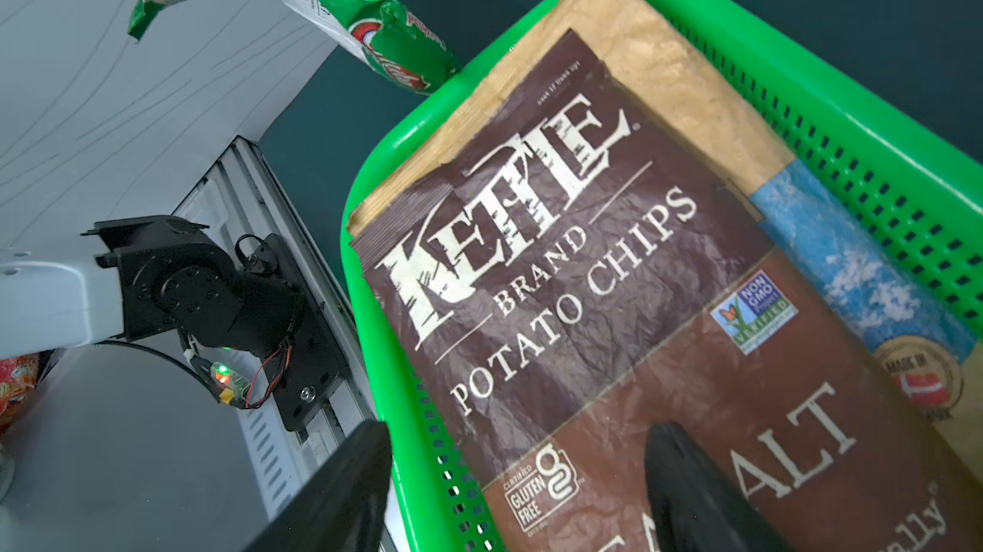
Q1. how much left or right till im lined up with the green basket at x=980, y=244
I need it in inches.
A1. right by 6.8

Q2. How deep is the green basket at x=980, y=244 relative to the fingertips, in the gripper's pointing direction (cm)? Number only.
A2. 6.7

